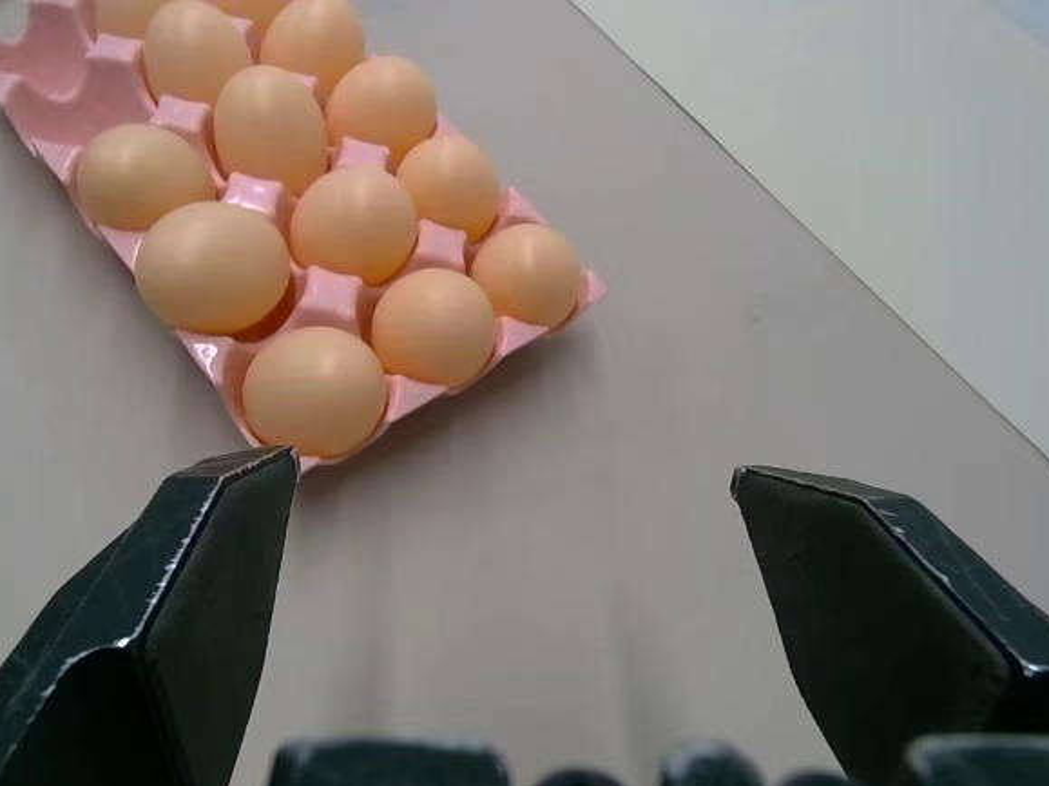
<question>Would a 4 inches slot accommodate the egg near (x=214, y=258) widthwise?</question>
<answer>yes</answer>
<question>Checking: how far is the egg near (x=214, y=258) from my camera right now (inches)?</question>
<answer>8.1 inches</answer>
